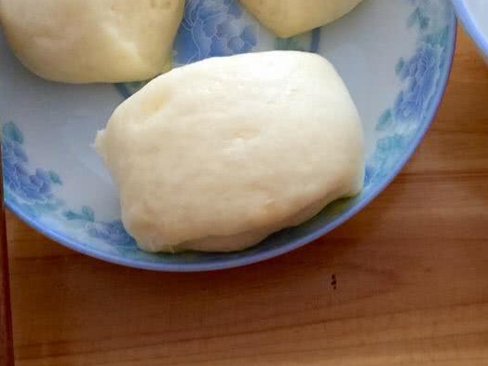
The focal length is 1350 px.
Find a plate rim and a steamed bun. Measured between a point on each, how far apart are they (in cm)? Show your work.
Plate rim: at (224, 256), depth: about 39.8 cm
Steamed bun: at (232, 150), depth: about 38.7 cm
Offset across the image: about 3.2 cm
Depth offset = 39.8 - 38.7 = 1.1 cm
Total distance = sqrt(offset across the image^2 + depth offset^2) = sqrt(3.2^2 + 1.1^2) = 3.4 cm
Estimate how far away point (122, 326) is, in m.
0.413
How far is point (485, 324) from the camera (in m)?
0.419
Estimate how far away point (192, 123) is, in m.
0.388
